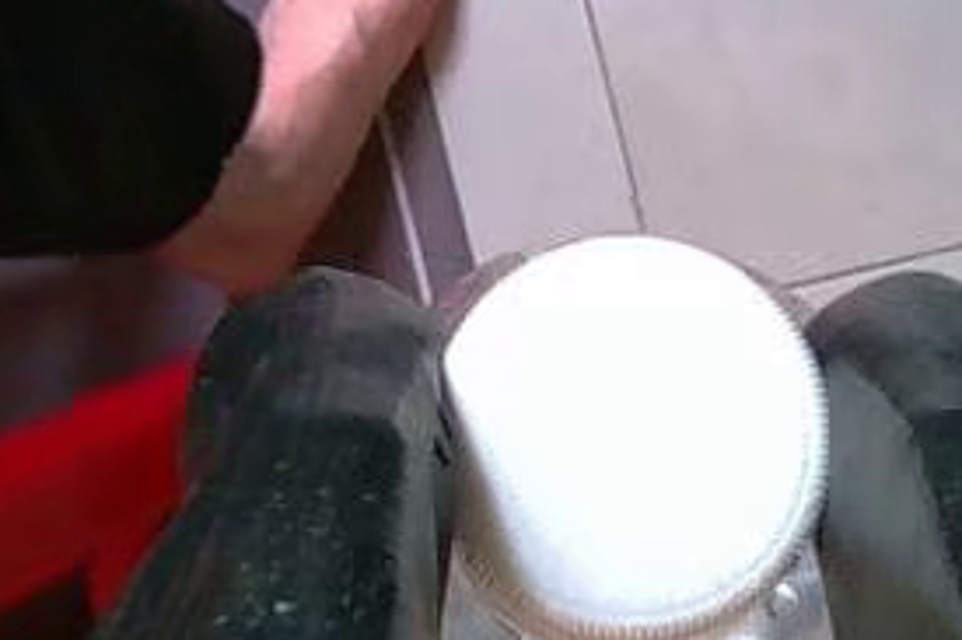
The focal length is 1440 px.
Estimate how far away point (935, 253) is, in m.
0.64
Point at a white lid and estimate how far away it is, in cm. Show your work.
Pixel: (634, 393)
Edge pixels: (462, 455), (825, 423)
Apparent span = sqrt((825 - 462)^2 + (455 - 423)^2) = 364 px
Actual span ≈ 2.4 cm
Depth = focal length * actual span / apparent span = 1440 * 2.4 / 364 = 9.5 cm
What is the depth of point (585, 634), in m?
0.09
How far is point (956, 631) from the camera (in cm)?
6.6
